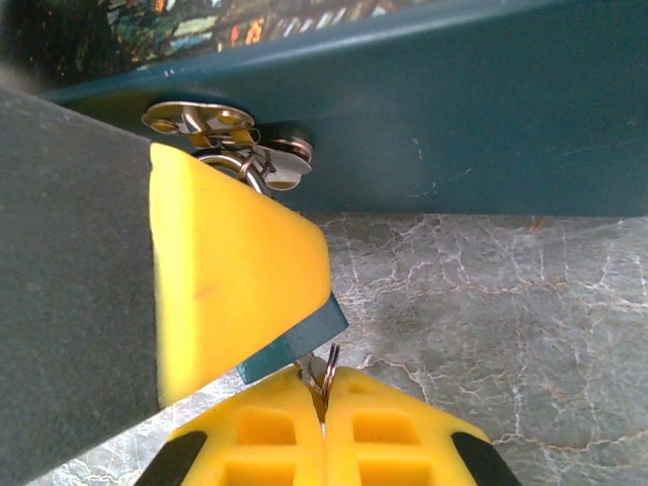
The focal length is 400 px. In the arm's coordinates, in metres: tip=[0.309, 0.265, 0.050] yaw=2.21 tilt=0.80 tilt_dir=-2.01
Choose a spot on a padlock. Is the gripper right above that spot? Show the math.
Padlock: at (301, 340)
Spot straight below the gripper: (329, 388)
Error right in the picture ≈ 0.003 m
Error up in the picture ≈ 0.011 m
Picture right, in the arm's axes = (cos(yaw), sin(yaw)) = (cos(2.21), sin(2.21)) = (-0.597, 0.803)
Picture up, in the arm's axes = (-sin(yaw), cos(yaw)) = (-0.803, -0.597)
Move = error right × picture right + error up × picture up = 0.003 × (-0.597, 0.803) + 0.011 × (-0.803, -0.597) = (-0.011, -0.004) m
Goal = tip + move = (0.309, 0.265) + (-0.011, -0.004) = (0.298, 0.261) m
Distance to move = √((-0.011)² + (-0.004)²) = 0.012 m
Lined up (within 0.02 m)? 0.012 < 0.02, so yes
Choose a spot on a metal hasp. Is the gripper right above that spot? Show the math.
Metal hasp: at (196, 119)
Spot straight below the gripper: (329, 388)
Error right in the picture ≈ -0.011 m
Error up in the picture ≈ 0.053 m
Picture right, in the arm's axes = (cos(yaw), sin(yaw)) = (cos(2.21), sin(2.21)) = (-0.597, 0.803)
Picture up, in the arm's axes = (-sin(yaw), cos(yaw)) = (-0.803, -0.597)
Move = error right × picture right + error up × picture up = -0.011 × (-0.597, 0.803) + 0.053 × (-0.803, -0.597) = (-0.036, -0.040) m
Goal = tip + move = (0.309, 0.265) + (-0.036, -0.040) = (0.273, 0.225) m
Distance to move = √((-0.036)² + (-0.040)²) = 0.054 m
Lined up (within 0.02 m)? 0.054 ≥ 0.02, so no
